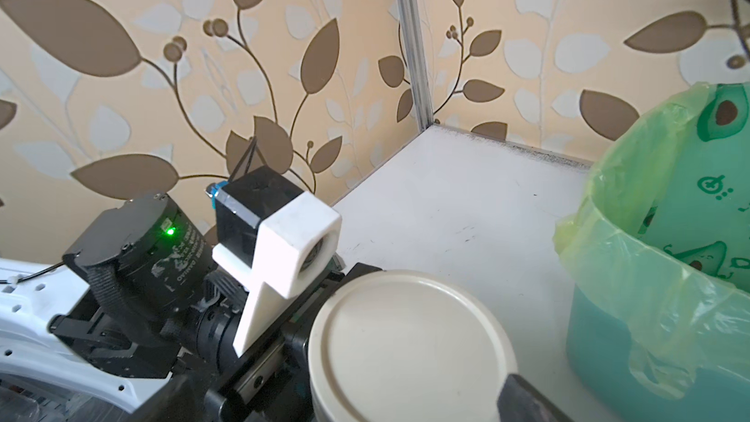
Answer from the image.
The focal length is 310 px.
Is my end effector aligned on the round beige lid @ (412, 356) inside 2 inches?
yes
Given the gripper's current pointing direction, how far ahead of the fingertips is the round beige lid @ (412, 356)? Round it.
Roughly 2 centimetres ahead of the tips.
